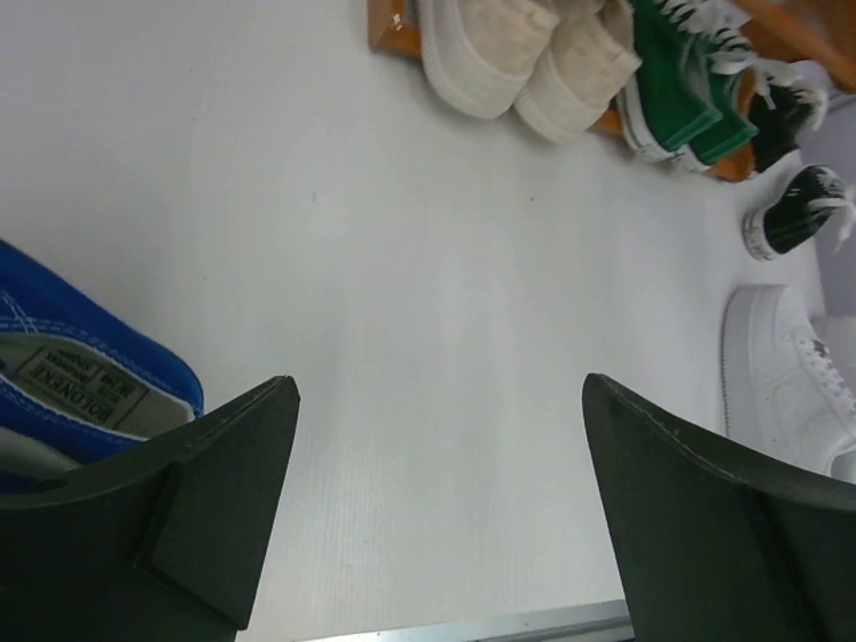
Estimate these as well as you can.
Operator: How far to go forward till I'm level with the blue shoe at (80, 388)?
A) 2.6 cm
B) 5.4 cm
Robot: B
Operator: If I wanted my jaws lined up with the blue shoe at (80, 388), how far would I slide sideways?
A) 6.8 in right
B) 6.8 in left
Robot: B
